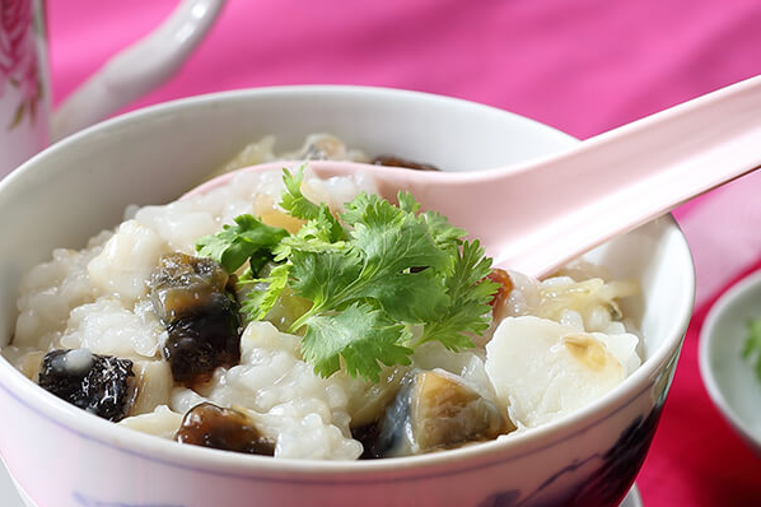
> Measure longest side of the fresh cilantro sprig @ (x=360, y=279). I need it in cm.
Looks like 4.9 centimeters.
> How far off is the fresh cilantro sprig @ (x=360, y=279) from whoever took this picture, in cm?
I'd estimate 28.2 centimeters.
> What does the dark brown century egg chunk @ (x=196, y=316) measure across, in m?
roughly 0.013 meters
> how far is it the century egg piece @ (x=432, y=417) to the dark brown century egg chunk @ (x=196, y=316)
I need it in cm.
Just about 4.6 centimeters.
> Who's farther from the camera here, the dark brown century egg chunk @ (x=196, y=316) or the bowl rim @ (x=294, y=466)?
the dark brown century egg chunk
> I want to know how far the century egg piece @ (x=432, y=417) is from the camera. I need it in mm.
Around 265 millimeters.
